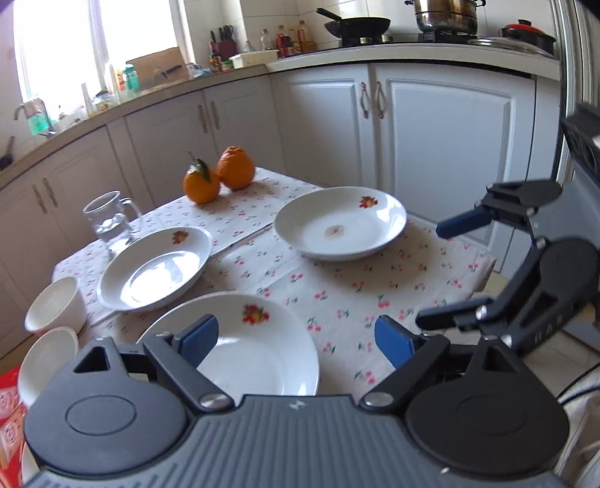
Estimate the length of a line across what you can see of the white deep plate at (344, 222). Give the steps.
Real size ≈ 17.7 cm
Opposite edges: (274, 223), (405, 223)
Apparent size = 405 − 274 = 131 px
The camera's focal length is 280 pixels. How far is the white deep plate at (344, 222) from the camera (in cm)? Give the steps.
Distance from the camera = focal length × real size / apparent size = 280 × 17.7 / 131 = 37.8 cm
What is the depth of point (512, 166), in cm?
62.3
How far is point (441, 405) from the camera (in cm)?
5.4
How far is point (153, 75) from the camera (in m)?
1.193
